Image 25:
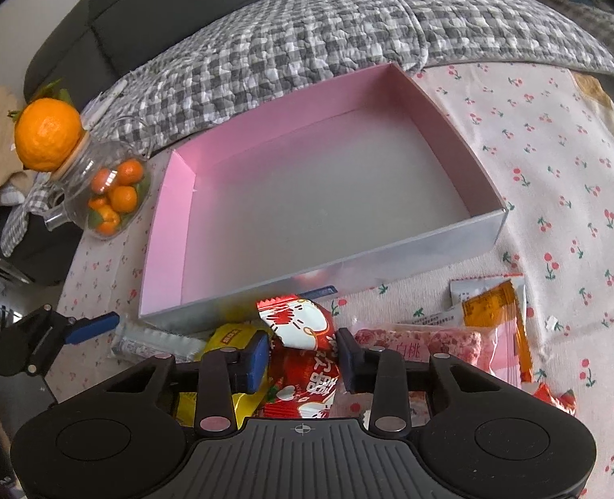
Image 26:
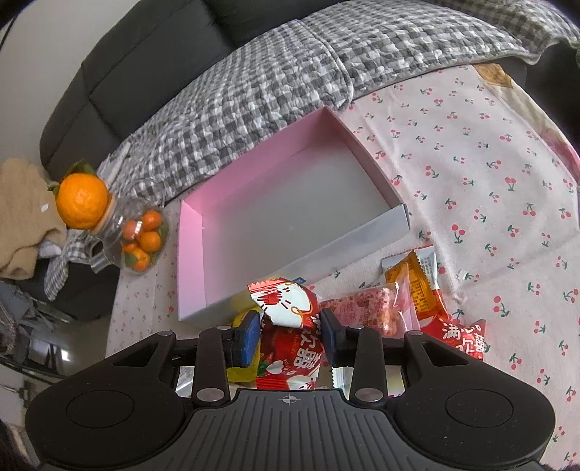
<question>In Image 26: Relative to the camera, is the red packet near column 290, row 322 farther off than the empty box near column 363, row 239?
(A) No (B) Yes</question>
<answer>A</answer>
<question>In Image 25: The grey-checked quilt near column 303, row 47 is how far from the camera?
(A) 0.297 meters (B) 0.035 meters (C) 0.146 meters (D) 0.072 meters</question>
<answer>A</answer>
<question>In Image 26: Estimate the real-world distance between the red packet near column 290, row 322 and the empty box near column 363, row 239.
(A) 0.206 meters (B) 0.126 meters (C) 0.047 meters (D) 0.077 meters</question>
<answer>B</answer>
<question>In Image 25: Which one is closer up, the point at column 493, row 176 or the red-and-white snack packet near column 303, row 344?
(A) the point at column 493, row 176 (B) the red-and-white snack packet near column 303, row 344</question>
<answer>B</answer>
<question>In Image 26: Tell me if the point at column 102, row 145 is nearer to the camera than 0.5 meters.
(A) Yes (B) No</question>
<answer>B</answer>
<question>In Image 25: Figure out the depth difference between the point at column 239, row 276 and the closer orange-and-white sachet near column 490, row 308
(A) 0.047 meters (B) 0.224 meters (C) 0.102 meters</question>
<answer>C</answer>
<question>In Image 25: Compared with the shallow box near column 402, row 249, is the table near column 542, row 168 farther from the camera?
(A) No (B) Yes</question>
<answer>B</answer>
